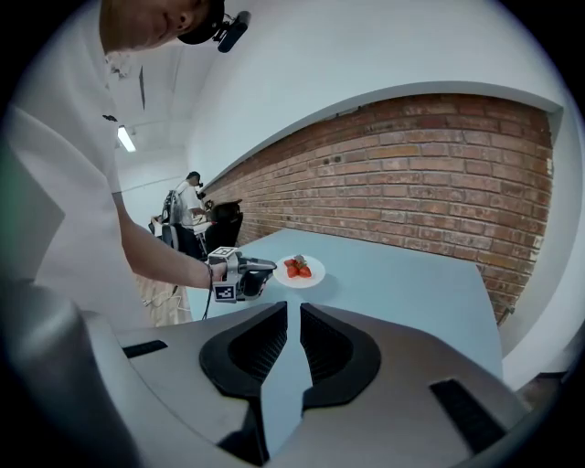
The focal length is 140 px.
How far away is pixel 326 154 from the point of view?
688mm

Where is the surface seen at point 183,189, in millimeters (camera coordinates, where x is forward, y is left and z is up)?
(1513, 1484, 603)

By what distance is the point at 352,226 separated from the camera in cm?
72.3

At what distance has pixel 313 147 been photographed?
2.377ft

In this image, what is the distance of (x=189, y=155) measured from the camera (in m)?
2.780

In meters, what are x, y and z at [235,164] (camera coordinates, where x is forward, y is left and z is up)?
(1.312, 0.623, 0.740)

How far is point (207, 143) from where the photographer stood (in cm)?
161.7

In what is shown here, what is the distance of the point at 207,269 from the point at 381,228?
0.722m

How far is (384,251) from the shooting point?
567mm

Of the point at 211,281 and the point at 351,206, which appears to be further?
the point at 351,206

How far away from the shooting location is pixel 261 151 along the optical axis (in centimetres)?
105.1

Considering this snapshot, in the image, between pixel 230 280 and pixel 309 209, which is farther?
pixel 309 209

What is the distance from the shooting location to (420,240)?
49.2cm

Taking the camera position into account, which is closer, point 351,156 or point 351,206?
point 351,156

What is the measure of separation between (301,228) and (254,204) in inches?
26.10

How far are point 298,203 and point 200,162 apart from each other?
2.400 metres

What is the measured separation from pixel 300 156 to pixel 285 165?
15.2cm

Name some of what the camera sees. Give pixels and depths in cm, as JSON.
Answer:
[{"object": "plate", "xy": [300, 282], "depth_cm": 35.3}, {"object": "brick wall", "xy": [411, 175], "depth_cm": 44.3}, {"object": "table", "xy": [411, 288], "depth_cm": 34.1}, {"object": "person", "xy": [187, 215], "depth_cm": 158.3}]
